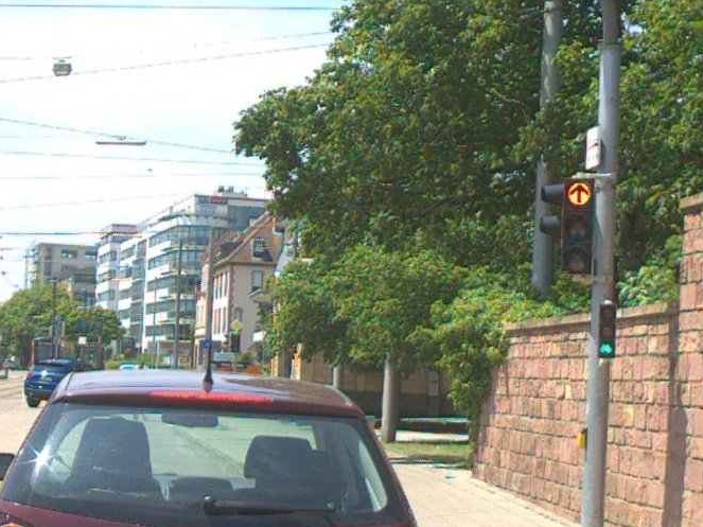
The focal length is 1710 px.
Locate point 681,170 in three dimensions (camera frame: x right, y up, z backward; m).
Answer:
(4.29, 1.15, -23.10)

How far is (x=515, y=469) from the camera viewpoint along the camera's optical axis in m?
21.4

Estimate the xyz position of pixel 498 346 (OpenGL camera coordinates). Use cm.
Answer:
(186, -102, -2209)

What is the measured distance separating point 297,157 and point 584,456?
11.6 metres

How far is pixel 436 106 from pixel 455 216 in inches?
381

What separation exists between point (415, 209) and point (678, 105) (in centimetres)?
828

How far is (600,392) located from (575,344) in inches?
141

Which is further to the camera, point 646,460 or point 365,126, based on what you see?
point 365,126

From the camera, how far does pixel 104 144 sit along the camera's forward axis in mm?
58385

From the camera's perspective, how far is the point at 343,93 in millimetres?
27236

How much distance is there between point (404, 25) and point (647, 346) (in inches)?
345

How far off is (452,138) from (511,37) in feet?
8.50

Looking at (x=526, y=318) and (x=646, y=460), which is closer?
(x=646, y=460)

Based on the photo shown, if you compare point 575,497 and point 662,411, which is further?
point 575,497

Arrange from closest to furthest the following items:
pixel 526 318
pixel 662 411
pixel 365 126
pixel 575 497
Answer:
pixel 662 411 < pixel 575 497 < pixel 526 318 < pixel 365 126

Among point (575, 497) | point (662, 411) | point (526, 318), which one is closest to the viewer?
point (662, 411)

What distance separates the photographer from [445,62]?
2567 centimetres

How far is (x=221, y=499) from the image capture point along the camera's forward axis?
565 cm

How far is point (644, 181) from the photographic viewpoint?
2277 centimetres

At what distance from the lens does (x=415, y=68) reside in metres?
26.7

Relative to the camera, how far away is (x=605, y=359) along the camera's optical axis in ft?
57.9

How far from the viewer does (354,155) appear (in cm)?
2672

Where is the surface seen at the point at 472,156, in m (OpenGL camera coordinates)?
(2.01, 1.71, -29.18)
